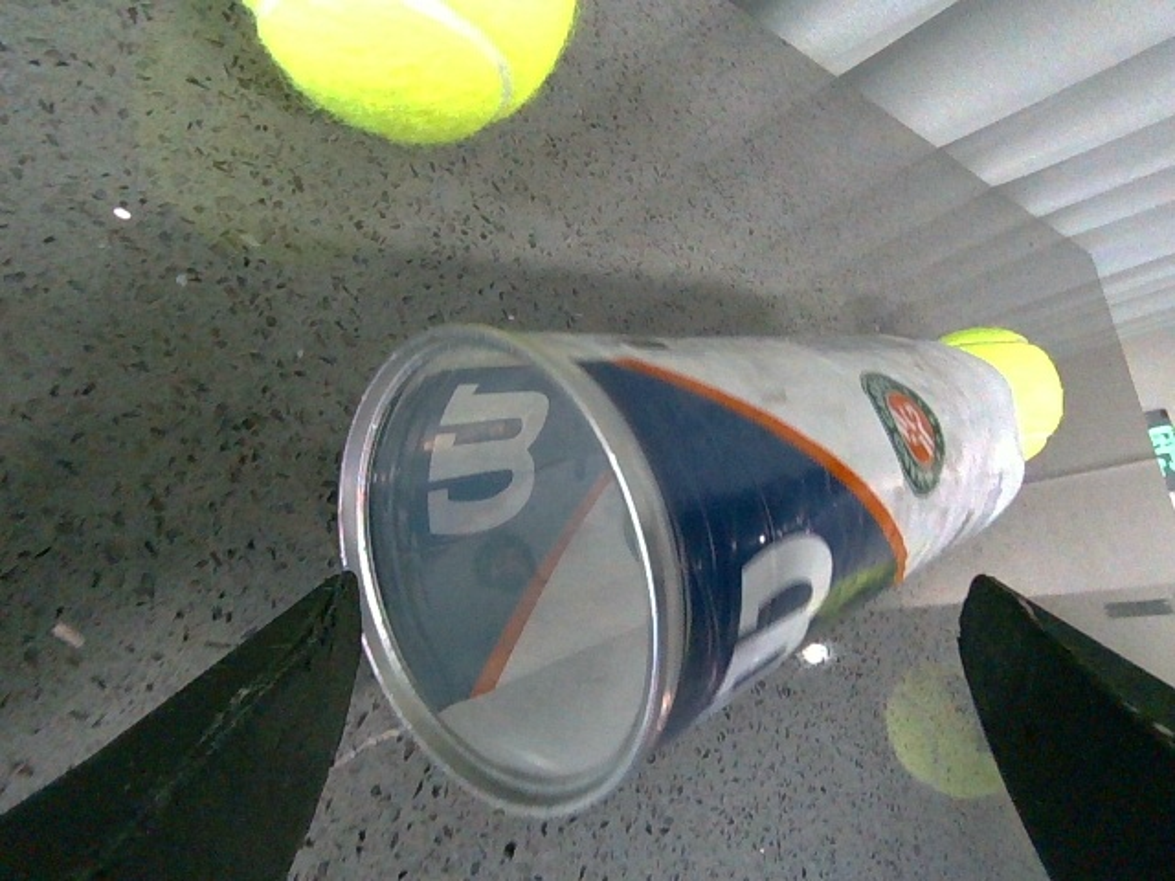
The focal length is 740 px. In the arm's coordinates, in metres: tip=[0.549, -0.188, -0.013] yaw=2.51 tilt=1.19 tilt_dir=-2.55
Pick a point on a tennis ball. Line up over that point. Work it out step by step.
Tennis ball: pixel (417, 72)
Going straight down, the gripper lands at: (651, 605)
Offset right in the image ≈ -0.043 m
Offset up in the image ≈ 0.096 m
Image right, in the arm's axes = (cos(yaw), sin(yaw)) = (cos(2.51), sin(2.51)) = (-0.807, 0.590)
Image up, in the arm's axes = (-sin(yaw), cos(yaw)) = (-0.590, -0.807)
Move = offset right * image right + offset up * image up = -0.043 * (-0.807, 0.590) + 0.096 * (-0.590, -0.807) = (-0.022, -0.103) m
Goal = tip + move = (0.549, -0.188) + (-0.022, -0.103) = (0.527, -0.291) m
Length of the move = sqrt((-0.022)^2 + (-0.103)^2) = 0.105 m
Lined up before moving (within 0.02 m)? 0.105 >= 0.02, so no
